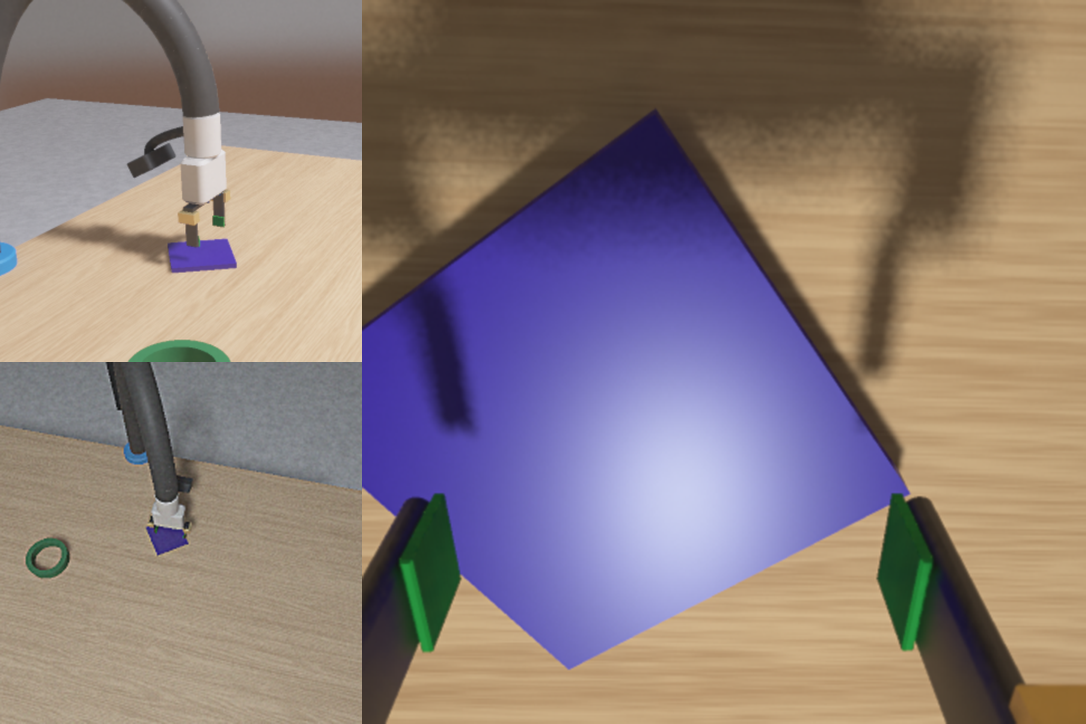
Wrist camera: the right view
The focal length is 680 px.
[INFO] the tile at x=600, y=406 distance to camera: 125 mm
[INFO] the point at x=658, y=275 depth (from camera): 115 mm
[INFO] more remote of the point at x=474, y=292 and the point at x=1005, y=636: the point at x=1005, y=636
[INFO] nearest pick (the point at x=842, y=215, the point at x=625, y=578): the point at x=842, y=215
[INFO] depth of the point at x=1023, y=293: 129 mm
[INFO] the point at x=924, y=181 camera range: 118 mm
